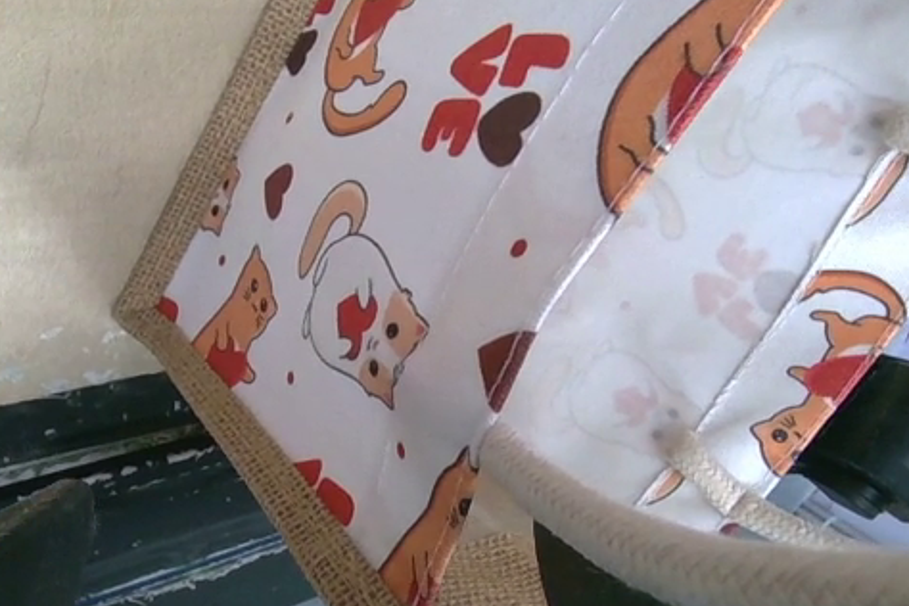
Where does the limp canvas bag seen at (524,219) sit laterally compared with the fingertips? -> Right: 40 mm.
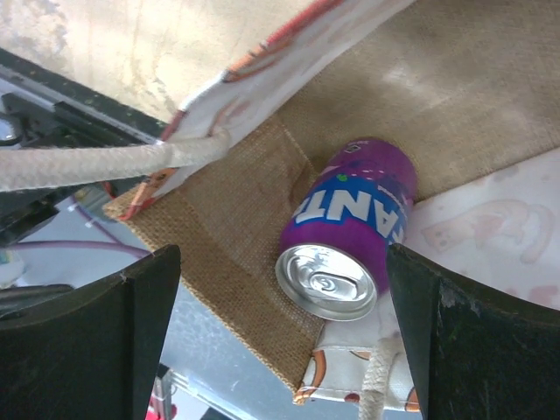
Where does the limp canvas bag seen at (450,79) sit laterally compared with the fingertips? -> Right: 97 mm.
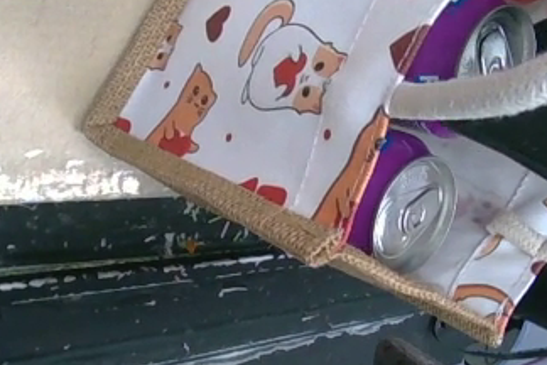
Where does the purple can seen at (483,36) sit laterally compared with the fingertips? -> Right: 116 mm.
